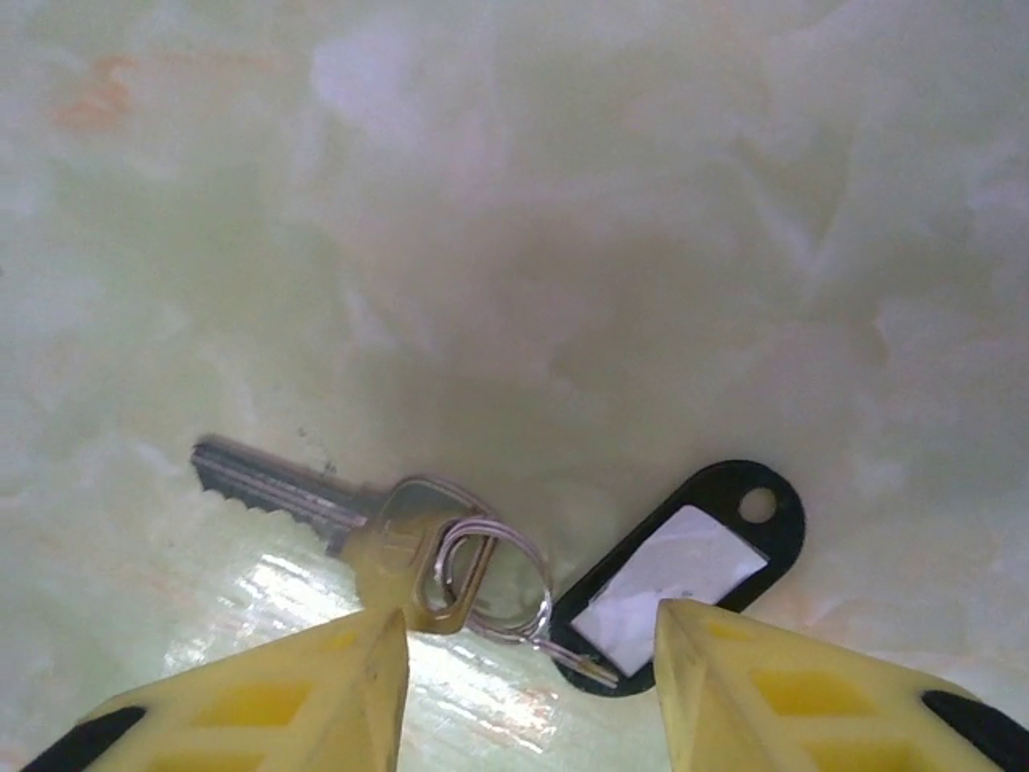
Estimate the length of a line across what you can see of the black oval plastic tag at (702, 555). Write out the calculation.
Physical size ≈ 4.9 cm
Edge pixels: (563, 676), (787, 483)
Size in the image = √((787 − 563)² + (676 − 483)²) = 296 px
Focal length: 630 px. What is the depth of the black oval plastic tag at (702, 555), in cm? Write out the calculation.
Distance = focal length × physical size ÷ size in the image = 630 × 4.9 ÷ 296 = 10.4 cm
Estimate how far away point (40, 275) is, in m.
0.101
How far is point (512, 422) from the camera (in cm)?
10.0
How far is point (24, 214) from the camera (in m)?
0.099
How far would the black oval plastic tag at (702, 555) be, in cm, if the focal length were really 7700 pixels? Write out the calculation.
Distance = focal length × physical size ÷ size in the image = 7700 × 4.9 ÷ 296 = 127.5 cm
